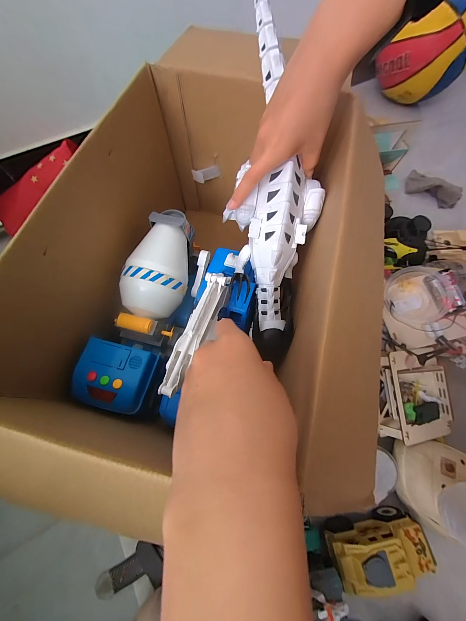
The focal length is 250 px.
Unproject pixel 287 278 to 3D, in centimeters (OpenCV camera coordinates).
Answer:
(8.0, -4.7, 36.4)

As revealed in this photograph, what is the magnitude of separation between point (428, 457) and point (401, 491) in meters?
0.059

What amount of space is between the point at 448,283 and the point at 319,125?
27.1cm

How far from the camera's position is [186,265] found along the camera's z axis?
352mm

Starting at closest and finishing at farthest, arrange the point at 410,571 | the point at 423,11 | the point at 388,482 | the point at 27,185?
1. the point at 423,11
2. the point at 410,571
3. the point at 388,482
4. the point at 27,185

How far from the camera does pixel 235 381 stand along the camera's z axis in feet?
0.388

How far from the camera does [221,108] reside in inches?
13.35

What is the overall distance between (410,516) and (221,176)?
574mm

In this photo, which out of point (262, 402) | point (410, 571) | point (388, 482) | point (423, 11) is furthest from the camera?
point (388, 482)

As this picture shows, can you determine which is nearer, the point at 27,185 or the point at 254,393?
the point at 254,393

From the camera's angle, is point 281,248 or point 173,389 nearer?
point 173,389

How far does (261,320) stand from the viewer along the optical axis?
1.049ft

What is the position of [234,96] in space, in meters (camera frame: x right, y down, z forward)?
(0.002, -0.279, 0.321)

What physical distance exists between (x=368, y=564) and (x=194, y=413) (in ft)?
1.055

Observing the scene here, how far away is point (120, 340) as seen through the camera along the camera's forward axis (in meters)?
0.355

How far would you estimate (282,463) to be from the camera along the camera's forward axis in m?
0.086

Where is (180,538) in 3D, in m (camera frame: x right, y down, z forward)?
(-0.017, 0.072, 0.078)

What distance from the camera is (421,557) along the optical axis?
0.934 feet

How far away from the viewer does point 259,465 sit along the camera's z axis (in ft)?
0.276

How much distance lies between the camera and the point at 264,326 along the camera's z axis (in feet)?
1.034

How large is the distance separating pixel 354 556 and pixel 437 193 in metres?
0.656

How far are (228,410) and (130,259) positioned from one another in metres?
0.277

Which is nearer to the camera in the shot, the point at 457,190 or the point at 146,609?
the point at 146,609
